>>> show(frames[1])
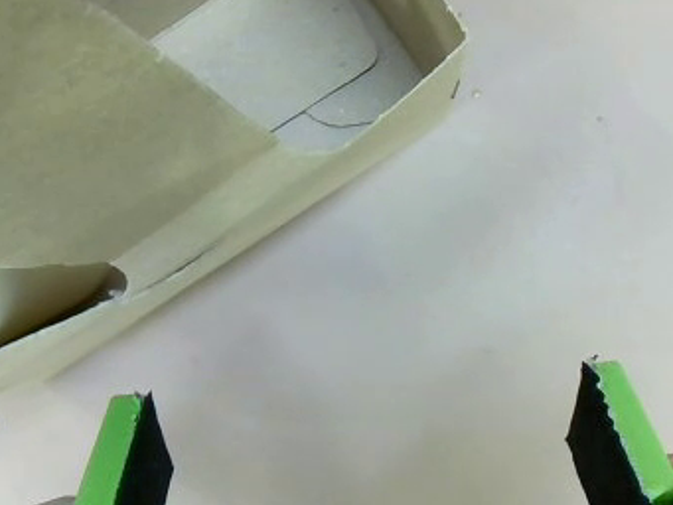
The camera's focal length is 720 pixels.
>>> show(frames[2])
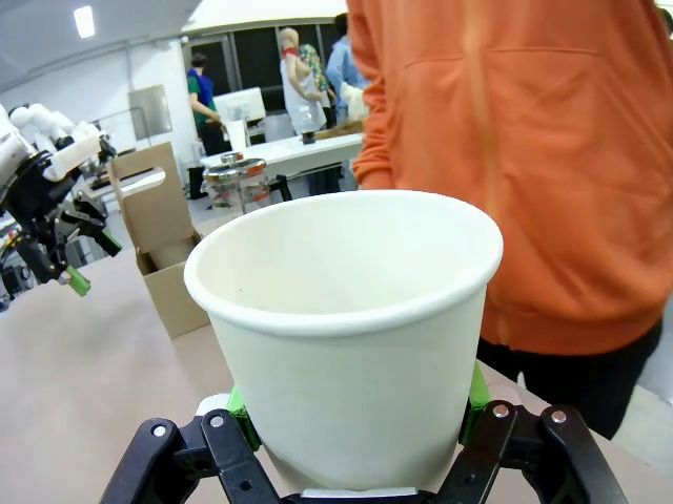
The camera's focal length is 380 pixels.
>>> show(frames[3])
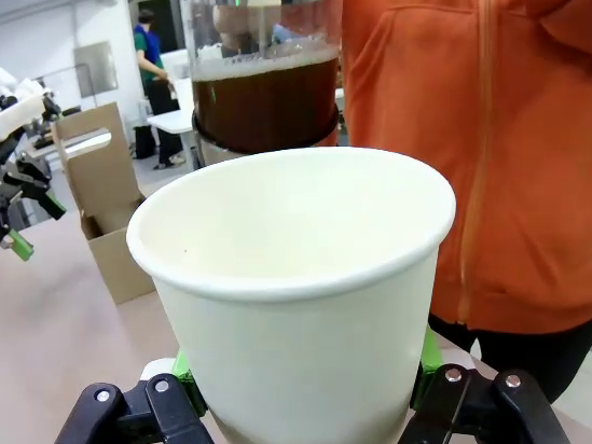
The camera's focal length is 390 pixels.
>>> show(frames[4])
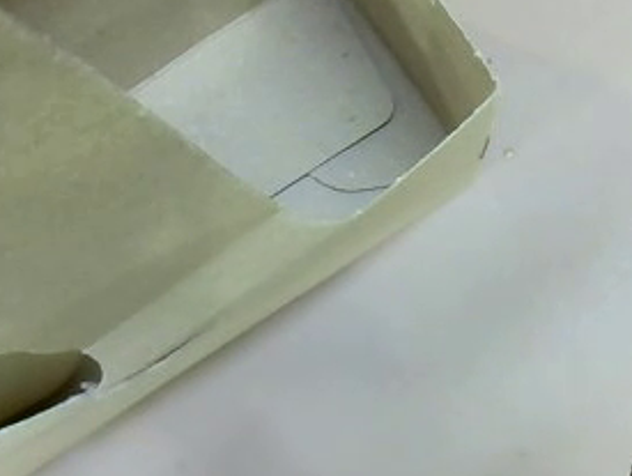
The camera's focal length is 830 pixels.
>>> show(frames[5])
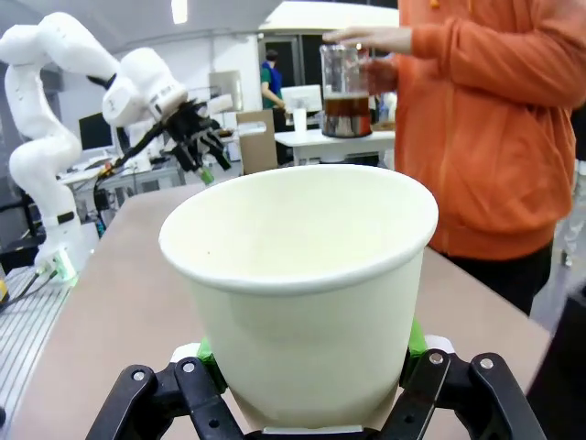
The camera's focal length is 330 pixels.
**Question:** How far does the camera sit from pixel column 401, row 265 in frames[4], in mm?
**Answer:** The camera is 239 mm from pixel column 401, row 265 in frames[4].

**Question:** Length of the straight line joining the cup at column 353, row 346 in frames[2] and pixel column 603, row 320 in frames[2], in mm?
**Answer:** Best guess: 324 mm.

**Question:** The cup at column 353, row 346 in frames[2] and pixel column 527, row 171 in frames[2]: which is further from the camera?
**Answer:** pixel column 527, row 171 in frames[2]

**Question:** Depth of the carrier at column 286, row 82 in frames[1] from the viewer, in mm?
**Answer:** The depth is 243 mm.

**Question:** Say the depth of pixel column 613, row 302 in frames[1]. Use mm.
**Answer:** Maybe 229 mm.

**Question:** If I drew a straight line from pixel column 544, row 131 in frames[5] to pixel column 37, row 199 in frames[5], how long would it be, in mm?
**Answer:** That's roughly 1090 mm.

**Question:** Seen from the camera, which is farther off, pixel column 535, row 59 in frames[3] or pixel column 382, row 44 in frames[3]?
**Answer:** It would be pixel column 382, row 44 in frames[3].

